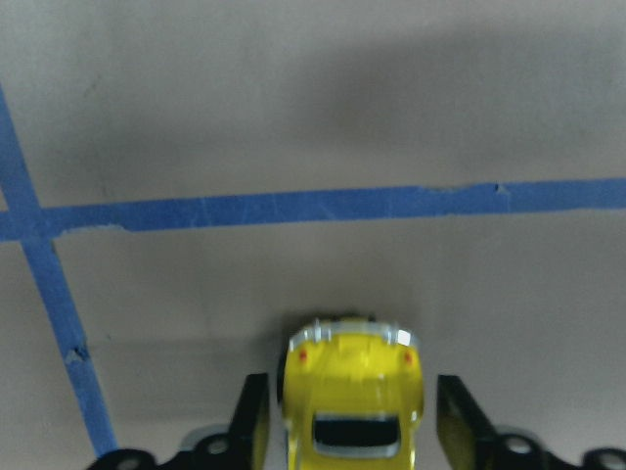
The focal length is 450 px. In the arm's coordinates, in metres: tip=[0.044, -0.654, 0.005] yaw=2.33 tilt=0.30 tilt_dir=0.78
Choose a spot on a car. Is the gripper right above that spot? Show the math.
Car: at (350, 389)
Going straight down, the gripper lands at: (350, 399)
Offset right in the image ~ -0.001 m
Offset up in the image ~ 0.019 m
Image right, in the arm's axes = (cos(yaw), sin(yaw)) = (cos(2.33), sin(2.33)) = (-0.688, 0.725)
Image up, in the arm's axes = (-sin(yaw), cos(yaw)) = (-0.725, -0.688)
Move = offset right * image right + offset up * image up = -0.001 * (-0.688, 0.725) + 0.019 * (-0.725, -0.688) = (-0.013, -0.014) m
Target = tip + move = (0.044, -0.654) + (-0.013, -0.014) = (0.031, -0.668) m
Distance to move = sqrt((-0.013)**2 + (-0.014)**2) = 0.019 m
Lined up (within 0.02 m)? 0.019 < 0.02, so yes
